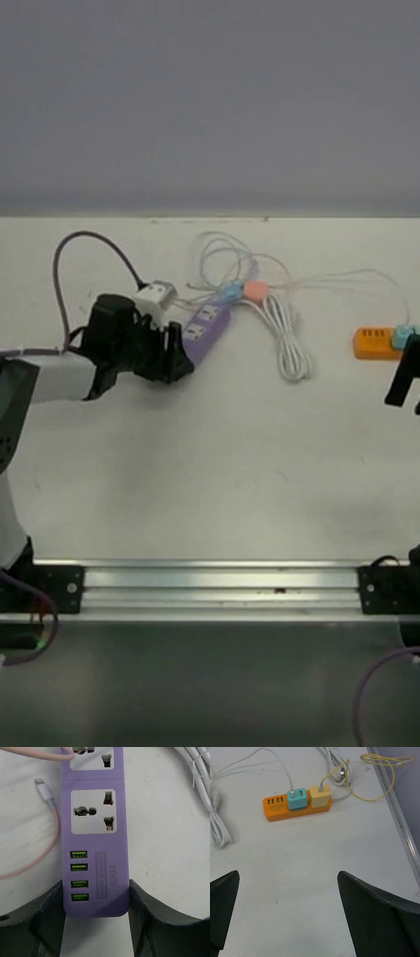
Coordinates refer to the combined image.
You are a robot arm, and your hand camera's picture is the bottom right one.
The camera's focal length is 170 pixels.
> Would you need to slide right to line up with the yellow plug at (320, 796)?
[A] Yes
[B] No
[A]
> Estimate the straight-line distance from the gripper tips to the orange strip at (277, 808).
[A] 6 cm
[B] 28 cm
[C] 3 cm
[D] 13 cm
[B]
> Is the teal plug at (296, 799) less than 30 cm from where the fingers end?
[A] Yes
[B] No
[A]
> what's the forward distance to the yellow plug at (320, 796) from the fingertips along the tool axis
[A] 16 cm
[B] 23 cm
[B]
